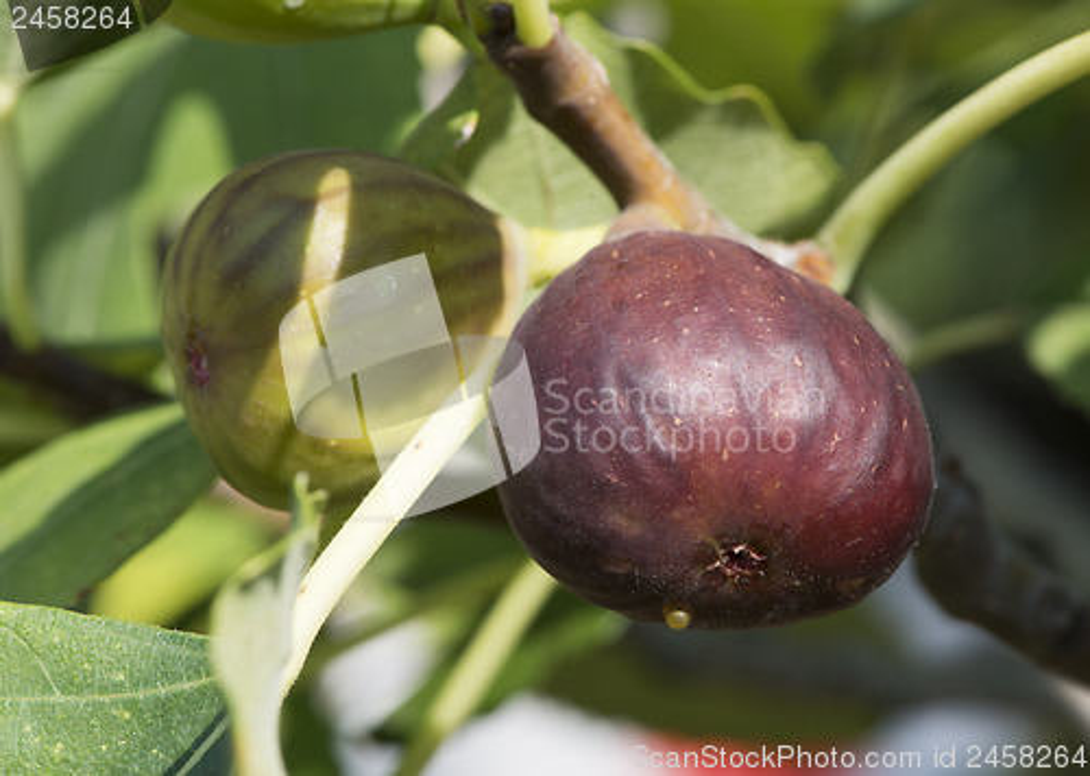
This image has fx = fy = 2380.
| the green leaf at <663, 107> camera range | 13.8 in |
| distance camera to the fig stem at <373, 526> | 9.5 in |
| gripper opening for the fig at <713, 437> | 1.8 in |
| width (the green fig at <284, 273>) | 1.6 in |
